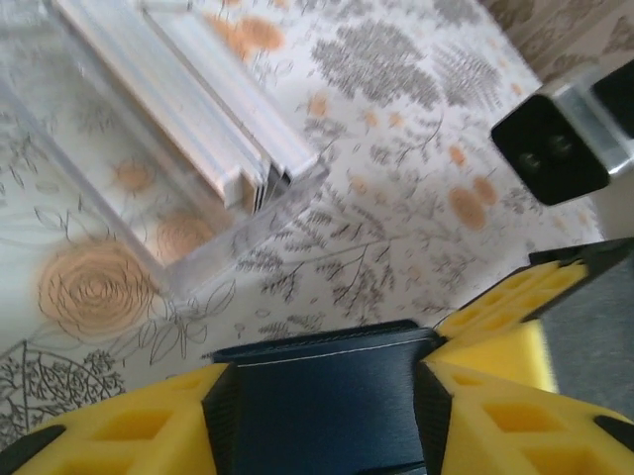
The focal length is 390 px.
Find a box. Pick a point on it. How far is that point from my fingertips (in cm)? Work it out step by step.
Where the fingertips would meet: at (327, 379), depth ≈ 9.4 cm
Box: at (144, 168), depth ≈ 18.3 cm
Forward = object depth - fingertip depth = 18.3 - 9.4 = 8.9 cm
Right of the fingertips ≈ -8.6 cm
Down from the fingertips ≈ -6.7 cm
Distance = sqrt(forward^2 + right^2 + down^2) = sqrt(8.9^2 + (-8.6)^2 + (-6.7)^2) = 14.1 cm
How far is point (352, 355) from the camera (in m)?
0.117
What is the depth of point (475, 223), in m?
0.305
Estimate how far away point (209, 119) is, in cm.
12.7
